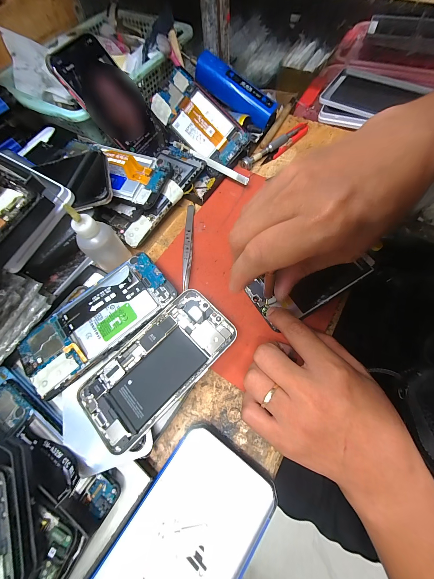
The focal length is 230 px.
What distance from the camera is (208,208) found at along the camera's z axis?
30.0cm

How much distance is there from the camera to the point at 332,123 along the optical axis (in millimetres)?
393

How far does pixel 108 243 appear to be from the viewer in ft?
0.75

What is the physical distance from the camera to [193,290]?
0.23 metres

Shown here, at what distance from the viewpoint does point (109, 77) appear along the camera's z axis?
277 millimetres

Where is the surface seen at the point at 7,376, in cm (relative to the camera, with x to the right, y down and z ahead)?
(-20.3, 8.4, 22.0)

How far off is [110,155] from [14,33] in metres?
0.23

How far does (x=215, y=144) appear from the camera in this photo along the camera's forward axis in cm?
31.0

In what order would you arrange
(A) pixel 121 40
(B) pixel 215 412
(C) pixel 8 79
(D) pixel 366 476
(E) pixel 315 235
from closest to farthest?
(E) pixel 315 235 → (D) pixel 366 476 → (B) pixel 215 412 → (C) pixel 8 79 → (A) pixel 121 40

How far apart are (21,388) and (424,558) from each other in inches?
13.29

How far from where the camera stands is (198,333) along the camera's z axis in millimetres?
215

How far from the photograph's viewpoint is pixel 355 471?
15.8cm

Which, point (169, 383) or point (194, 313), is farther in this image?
point (194, 313)

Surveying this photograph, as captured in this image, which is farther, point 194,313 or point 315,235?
point 194,313

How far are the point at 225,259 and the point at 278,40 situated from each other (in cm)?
70.1

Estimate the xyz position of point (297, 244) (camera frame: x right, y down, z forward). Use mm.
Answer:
(45, -25, 126)

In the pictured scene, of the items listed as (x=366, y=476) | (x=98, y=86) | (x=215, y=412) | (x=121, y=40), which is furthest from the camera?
(x=121, y=40)

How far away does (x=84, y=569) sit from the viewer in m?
0.17

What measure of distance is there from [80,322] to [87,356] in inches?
1.39

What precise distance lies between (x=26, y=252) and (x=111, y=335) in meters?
0.11

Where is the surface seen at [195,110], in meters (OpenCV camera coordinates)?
(-0.030, -0.246, 0.312)

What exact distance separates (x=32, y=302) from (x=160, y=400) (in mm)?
160

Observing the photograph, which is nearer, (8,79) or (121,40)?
(8,79)
